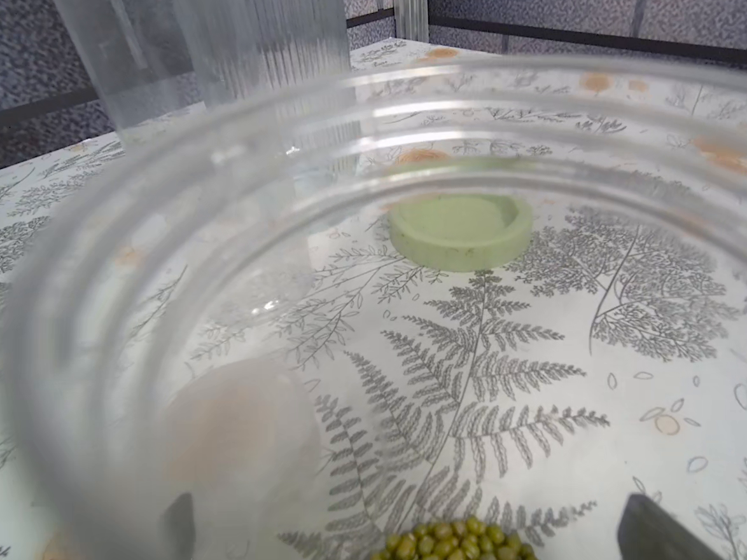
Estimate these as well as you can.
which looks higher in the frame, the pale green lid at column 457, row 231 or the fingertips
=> In the frame, the pale green lid at column 457, row 231 appears higher than the fingertips.
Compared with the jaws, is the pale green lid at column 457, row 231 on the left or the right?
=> Pretty sure it's right.
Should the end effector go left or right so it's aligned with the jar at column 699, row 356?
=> It's right for the jar at column 699, row 356.
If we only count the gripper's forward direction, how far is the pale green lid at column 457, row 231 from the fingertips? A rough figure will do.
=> Still 15 cm.
